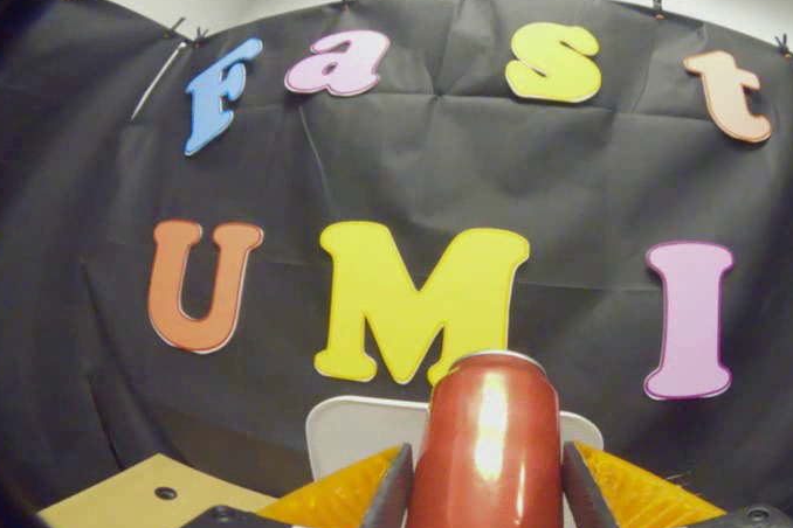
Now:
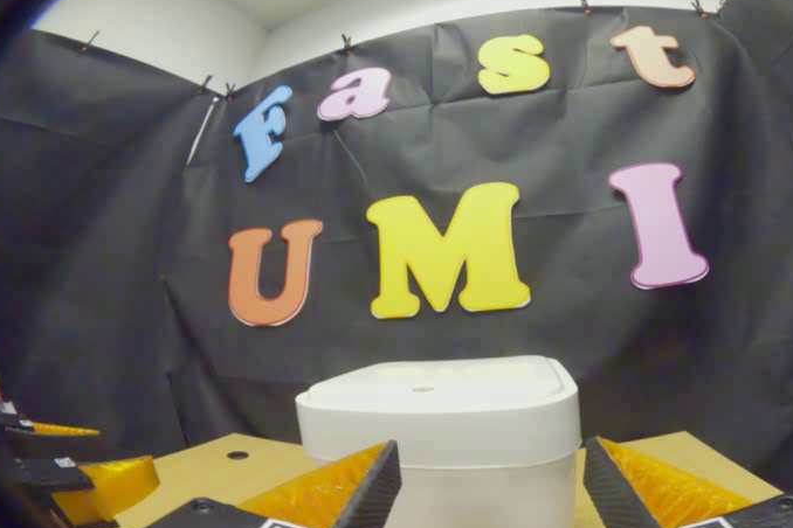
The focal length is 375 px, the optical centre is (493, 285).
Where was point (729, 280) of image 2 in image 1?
[739, 392]
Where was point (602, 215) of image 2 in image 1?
[628, 299]
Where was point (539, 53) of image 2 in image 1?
[592, 54]
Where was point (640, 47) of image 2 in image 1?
[717, 78]
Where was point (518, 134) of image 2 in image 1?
[542, 161]
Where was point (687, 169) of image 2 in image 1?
[739, 258]
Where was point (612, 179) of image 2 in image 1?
[651, 254]
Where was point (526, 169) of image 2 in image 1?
[544, 215]
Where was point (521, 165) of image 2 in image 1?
[537, 206]
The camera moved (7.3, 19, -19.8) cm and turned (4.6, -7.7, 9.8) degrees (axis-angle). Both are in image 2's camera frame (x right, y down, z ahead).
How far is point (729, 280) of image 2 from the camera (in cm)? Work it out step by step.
In image 1: (739, 392)
Lens distortion: too large to triangulate
Depth by eye ≈ 67.3 cm
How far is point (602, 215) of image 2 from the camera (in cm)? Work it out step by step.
In image 1: (628, 299)
Lens distortion: too large to triangulate
Depth by eye ≈ 74.8 cm
